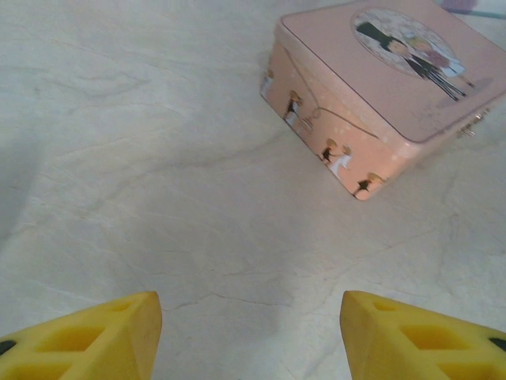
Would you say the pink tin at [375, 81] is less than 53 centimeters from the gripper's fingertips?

Yes.

